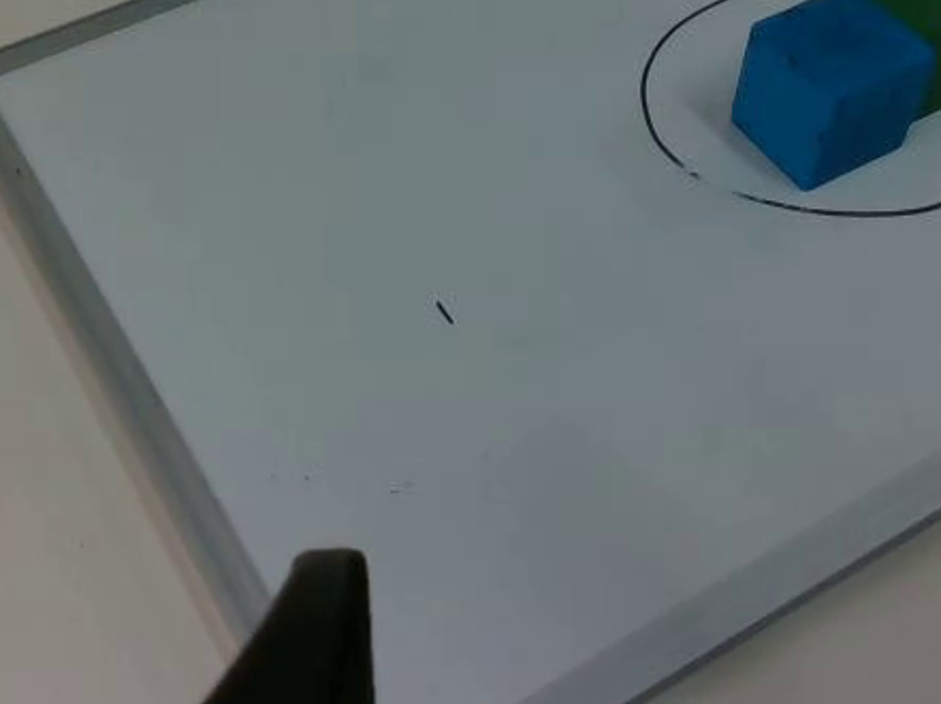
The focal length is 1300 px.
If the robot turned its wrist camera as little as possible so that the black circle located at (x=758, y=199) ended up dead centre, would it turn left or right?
Right.
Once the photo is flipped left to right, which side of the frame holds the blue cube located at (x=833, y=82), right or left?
Left.
